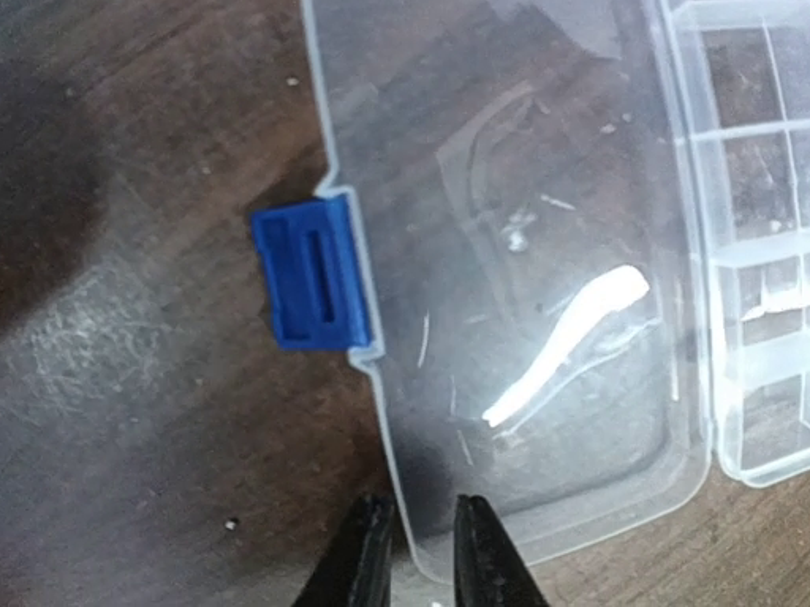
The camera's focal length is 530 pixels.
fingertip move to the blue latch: 2.1 centimeters to the left; 5.0 centimeters up; 1.9 centimeters forward
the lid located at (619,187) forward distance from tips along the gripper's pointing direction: 3.6 centimeters
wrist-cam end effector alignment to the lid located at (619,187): 4.0 centimeters to the right; 5.5 centimeters up
